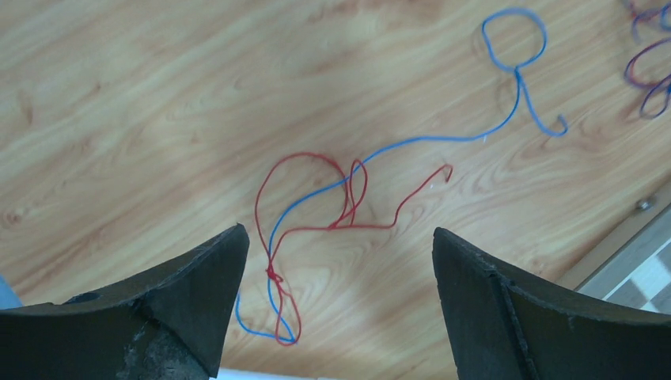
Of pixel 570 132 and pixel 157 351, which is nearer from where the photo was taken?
pixel 157 351

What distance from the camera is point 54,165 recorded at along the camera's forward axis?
11.13 inches

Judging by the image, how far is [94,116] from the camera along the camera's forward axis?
0.281m

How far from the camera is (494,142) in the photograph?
310 millimetres

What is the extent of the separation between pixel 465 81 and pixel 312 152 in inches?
5.87

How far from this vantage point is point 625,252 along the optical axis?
304 mm

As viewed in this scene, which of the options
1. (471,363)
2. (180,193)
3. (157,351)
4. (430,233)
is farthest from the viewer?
(430,233)

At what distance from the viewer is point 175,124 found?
28.7 cm

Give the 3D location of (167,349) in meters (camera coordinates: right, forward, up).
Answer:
(-0.041, 0.080, -0.037)

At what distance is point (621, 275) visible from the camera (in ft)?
1.003

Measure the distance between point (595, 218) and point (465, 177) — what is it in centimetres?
13.7

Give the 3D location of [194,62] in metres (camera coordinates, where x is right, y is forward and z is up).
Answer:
(-0.123, 0.283, 0.108)

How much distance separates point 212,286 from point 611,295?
0.354m

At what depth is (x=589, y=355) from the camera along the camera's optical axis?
56 mm

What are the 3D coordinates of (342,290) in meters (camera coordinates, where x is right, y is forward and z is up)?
(0.000, 0.313, -0.089)

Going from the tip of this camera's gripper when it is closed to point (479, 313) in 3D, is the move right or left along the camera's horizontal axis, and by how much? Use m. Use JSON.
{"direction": "right", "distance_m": 0.042}

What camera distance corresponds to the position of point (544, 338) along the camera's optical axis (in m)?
0.068

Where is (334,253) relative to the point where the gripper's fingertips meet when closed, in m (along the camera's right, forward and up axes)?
(-0.005, 0.159, -0.037)

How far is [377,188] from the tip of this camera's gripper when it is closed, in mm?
161

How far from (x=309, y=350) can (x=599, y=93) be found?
1.175 ft

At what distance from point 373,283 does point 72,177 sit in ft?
0.901

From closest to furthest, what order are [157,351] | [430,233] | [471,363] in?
1. [157,351]
2. [471,363]
3. [430,233]

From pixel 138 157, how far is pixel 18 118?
0.320ft

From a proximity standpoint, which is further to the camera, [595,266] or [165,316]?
[595,266]

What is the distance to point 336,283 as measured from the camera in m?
0.312

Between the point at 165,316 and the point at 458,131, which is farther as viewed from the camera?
the point at 458,131

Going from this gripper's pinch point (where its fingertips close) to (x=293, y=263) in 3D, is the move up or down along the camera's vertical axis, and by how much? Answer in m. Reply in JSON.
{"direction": "down", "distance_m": 0.045}
